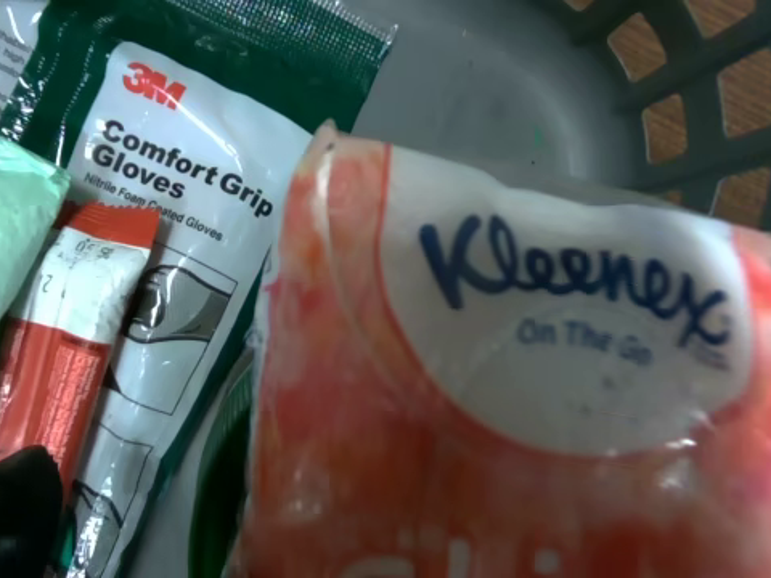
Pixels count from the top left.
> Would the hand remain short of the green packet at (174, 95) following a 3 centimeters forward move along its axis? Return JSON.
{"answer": true}
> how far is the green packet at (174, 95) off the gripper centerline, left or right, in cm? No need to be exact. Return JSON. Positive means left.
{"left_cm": 4}
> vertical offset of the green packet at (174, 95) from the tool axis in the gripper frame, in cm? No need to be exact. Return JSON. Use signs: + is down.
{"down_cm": -6}
